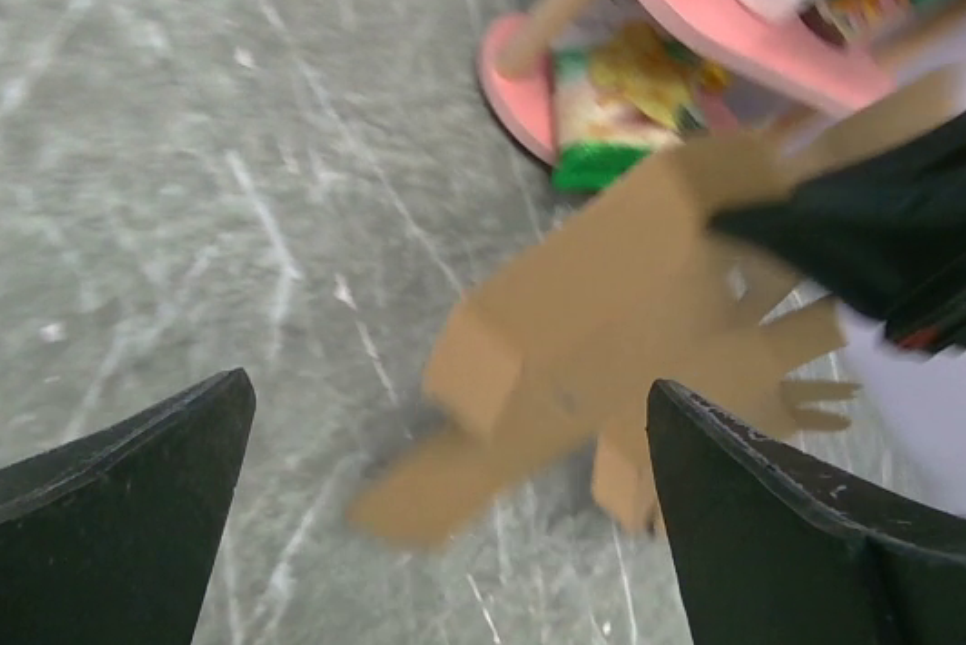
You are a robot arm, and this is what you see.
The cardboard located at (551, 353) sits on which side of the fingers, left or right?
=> Right.
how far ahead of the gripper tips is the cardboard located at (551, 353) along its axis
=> 4.6 inches.
